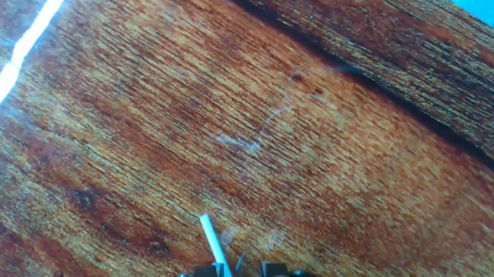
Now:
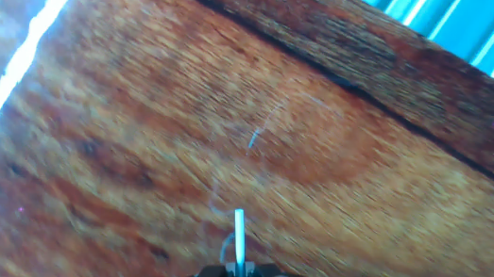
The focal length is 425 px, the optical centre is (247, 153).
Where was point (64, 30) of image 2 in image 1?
[57, 38]
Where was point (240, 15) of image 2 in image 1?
[299, 29]
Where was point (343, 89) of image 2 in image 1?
[441, 139]
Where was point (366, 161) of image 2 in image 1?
[467, 240]
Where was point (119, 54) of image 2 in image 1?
[130, 74]
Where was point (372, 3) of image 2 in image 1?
[489, 22]
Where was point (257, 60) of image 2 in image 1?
[320, 92]
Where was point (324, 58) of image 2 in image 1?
[416, 95]
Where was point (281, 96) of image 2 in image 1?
[351, 143]
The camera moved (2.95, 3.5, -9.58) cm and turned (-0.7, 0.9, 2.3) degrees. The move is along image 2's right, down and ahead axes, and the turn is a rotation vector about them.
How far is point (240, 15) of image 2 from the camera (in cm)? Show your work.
Same point in image 1: (299, 29)
Lens distortion: small
Corrected for the turn = (299, 29) rotated by (0.7, -0.9, -2.3) degrees = (287, 22)
Disparity in x = 287 - 240 = 47 px
Pixels from centre = 287 - 247 = 40 px
Depth = (focal length × move right - pixels from centre × move ahead) / disparity = (425 × 2.95 - 40 × (-9.58)) / 47 = (1253.75 - (-383.2)) / 47 = 1636.95 / 47 = 34.8 cm
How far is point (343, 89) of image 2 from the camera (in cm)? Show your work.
Same point in image 1: (441, 139)
Lens distortion: small
Corrected for the turn = (441, 139) rotated by (0.7, -0.9, -2.3) degrees = (432, 126)
Disparity in x = 432 - 343 = 89 px
Pixels from centre = 432 - 247 = 185 px
Depth = (focal length × move right - pixels from centre × move ahead) / disparity = (425 × 2.95 - 185 × (-9.58)) / 89 = (1253.75 - (-1772.3)) / 89 = 3026.05 / 89 = 34.0 cm
